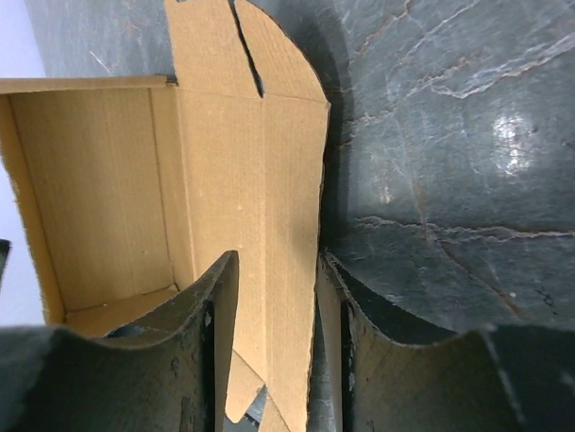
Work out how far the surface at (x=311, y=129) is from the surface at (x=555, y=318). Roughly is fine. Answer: Approx. 9 centimetres.
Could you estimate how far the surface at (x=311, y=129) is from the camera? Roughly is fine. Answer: Approx. 14 centimetres.
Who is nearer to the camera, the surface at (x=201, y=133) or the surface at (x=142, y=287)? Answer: The surface at (x=201, y=133).
